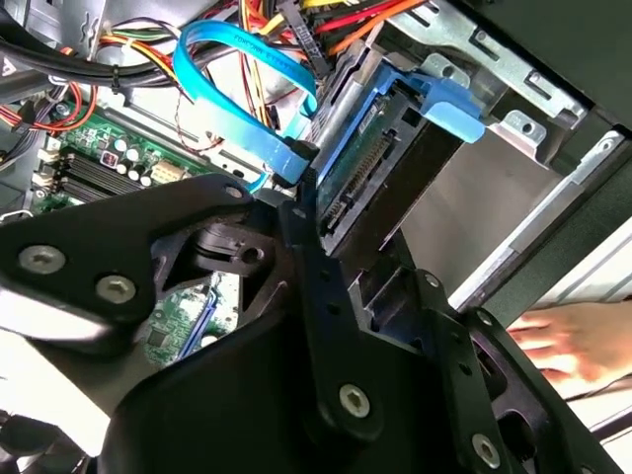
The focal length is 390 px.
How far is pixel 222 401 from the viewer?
0.203 feet

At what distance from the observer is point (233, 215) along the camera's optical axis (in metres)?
0.10

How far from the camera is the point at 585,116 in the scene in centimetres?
12.4

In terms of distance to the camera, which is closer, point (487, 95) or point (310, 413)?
point (310, 413)

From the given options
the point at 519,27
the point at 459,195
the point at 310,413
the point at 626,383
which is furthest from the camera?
the point at 626,383

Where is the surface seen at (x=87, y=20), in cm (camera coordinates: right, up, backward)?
(-11.8, 11.2, -20.1)

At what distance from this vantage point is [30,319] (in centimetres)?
6.0

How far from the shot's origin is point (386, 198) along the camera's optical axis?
4.95 inches

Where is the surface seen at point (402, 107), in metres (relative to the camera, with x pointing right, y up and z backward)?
(0.027, 0.039, -0.119)

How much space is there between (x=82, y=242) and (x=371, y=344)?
0.203 ft

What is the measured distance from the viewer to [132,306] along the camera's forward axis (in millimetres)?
65

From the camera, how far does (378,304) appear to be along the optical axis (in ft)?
0.42

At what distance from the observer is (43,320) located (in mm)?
60

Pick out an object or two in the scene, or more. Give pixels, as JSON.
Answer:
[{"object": "flat blue data cable", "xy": [236, 38]}]

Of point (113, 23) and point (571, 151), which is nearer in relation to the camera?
point (571, 151)

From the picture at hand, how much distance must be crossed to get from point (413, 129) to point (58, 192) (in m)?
0.28

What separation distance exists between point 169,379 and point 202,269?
0.04 m
